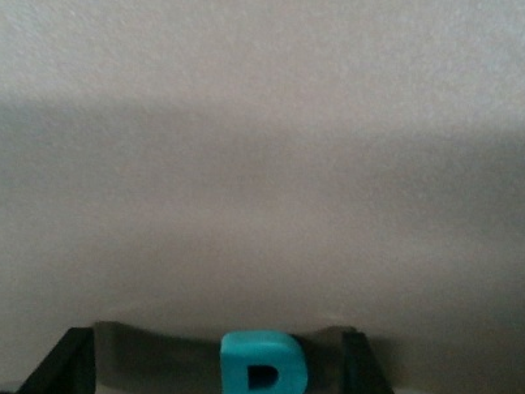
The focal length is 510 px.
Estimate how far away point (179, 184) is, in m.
0.146
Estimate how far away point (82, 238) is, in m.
0.150
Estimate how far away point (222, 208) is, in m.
0.146
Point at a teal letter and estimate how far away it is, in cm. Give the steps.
Pixel: (263, 363)
Edges: (222, 391), (306, 386)
Apparent size = √((306 − 222)² + (391 − 386)²) = 84 px
Real size ≈ 2.4 cm
Distance = focal length × real size ÷ apparent size = 510 × 2.4 ÷ 84 = 14.6 cm
